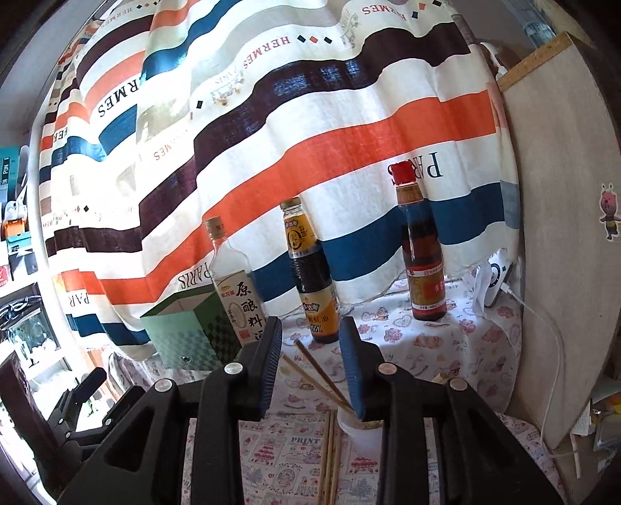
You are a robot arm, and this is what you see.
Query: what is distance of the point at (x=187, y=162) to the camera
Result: 40.6 cm
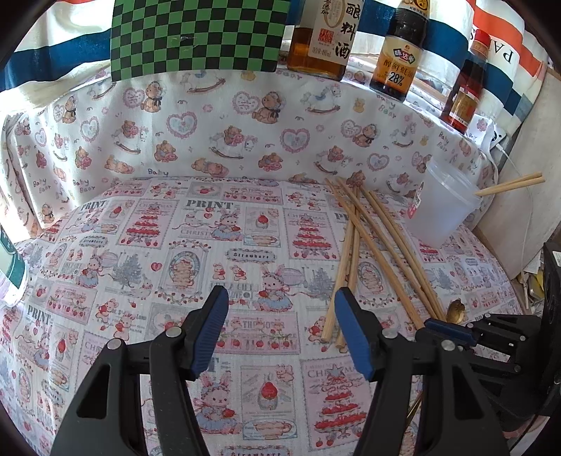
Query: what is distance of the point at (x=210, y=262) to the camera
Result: 18.2 cm
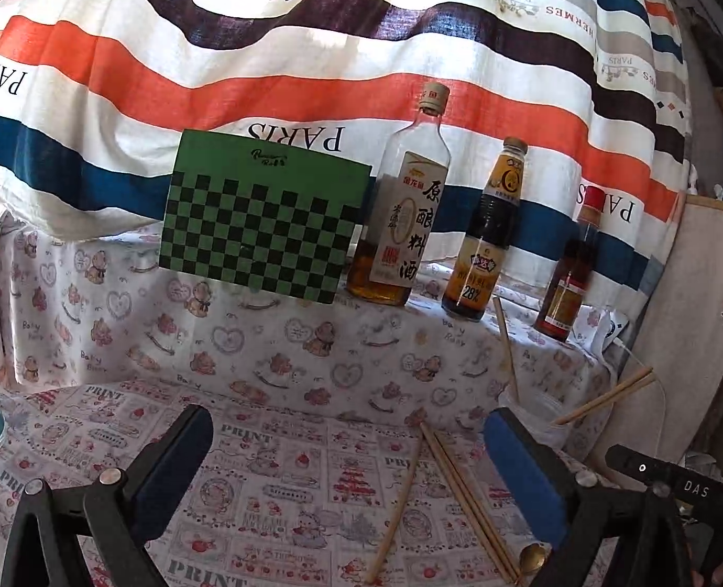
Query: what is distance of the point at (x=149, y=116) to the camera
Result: 26.7 cm
